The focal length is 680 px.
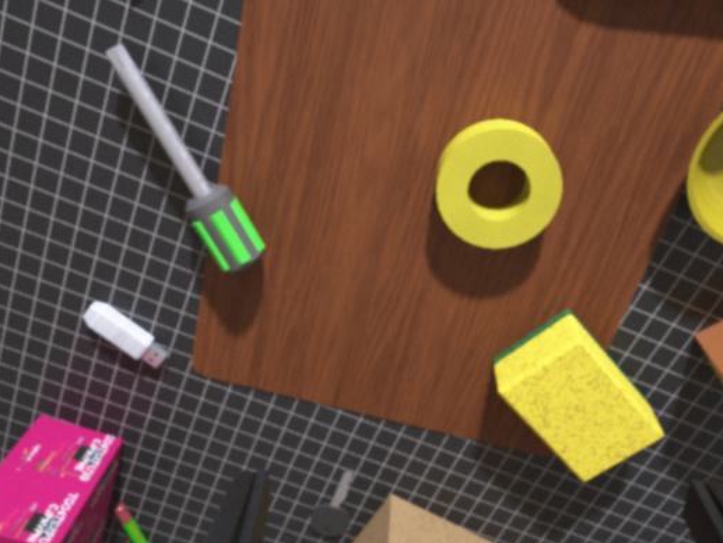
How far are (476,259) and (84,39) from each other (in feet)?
0.763

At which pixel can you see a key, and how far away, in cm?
(332,512), 46.8 cm

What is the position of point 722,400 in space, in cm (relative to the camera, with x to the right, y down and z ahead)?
(22.2, 8.0, 40.9)

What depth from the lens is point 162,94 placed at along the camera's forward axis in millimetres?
358

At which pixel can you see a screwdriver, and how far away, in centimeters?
[210,200], 35.3 centimeters

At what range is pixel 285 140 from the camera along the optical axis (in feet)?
1.188

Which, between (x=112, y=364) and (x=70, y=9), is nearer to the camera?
(x=70, y=9)

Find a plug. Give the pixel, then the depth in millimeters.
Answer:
(123,333), 410 millimeters

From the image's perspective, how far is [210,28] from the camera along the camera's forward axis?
34.3cm

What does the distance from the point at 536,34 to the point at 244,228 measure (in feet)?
0.579

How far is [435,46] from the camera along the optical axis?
336 mm

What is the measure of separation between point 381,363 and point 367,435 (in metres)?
0.058

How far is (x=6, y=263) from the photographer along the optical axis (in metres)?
0.408

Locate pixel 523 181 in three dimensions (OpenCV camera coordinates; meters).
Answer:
(0.086, -0.048, 0.361)

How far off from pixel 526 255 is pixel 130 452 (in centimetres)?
29.3

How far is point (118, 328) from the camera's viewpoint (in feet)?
1.342

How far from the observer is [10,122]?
0.372 m

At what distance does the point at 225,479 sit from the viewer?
466 mm

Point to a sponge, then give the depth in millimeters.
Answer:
(575, 396), 373 millimeters
